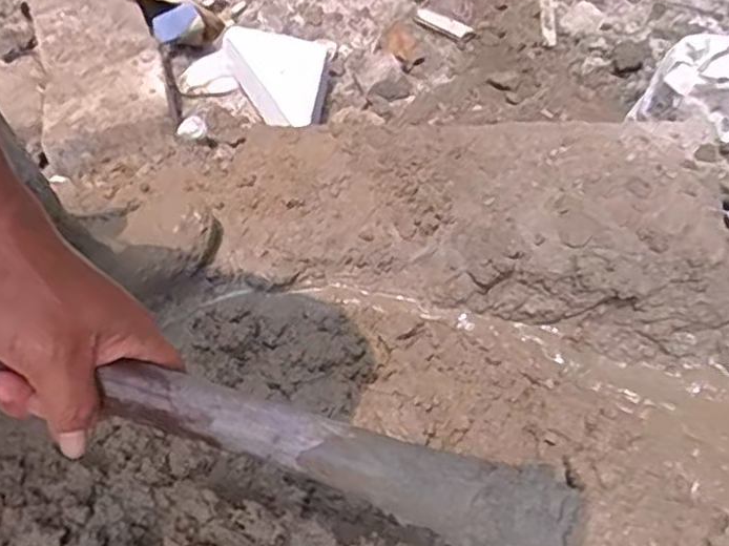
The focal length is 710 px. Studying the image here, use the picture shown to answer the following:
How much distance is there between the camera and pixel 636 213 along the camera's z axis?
0.833 m

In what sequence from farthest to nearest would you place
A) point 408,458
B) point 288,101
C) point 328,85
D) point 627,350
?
point 328,85, point 288,101, point 627,350, point 408,458

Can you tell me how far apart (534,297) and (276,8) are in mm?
1053

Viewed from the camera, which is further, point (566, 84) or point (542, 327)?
point (566, 84)

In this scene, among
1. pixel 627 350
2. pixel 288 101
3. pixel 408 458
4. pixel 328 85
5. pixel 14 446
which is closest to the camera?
pixel 408 458

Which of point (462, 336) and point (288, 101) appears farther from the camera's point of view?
point (288, 101)

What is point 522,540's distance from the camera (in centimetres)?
37.2

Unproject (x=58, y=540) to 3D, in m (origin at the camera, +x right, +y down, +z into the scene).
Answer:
(-0.283, 0.247, 0.645)

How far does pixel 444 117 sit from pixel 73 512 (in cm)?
86.7

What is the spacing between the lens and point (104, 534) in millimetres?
643

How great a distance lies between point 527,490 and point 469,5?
1.328m

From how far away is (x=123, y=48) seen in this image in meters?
1.352

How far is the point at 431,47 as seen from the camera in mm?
1438

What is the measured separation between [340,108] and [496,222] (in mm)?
497

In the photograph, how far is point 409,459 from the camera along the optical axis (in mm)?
381

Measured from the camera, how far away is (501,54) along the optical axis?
1.396 metres

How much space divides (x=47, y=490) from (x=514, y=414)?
0.493 m

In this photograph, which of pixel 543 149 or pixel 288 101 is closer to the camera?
pixel 543 149

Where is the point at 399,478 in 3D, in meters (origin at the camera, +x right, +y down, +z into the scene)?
(0.019, 0.111, 0.376)

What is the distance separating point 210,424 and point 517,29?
1306 millimetres

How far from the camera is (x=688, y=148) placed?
0.874 metres

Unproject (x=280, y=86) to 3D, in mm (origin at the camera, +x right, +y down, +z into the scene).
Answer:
(-143, -318, 1234)

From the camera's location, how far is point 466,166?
2.949ft
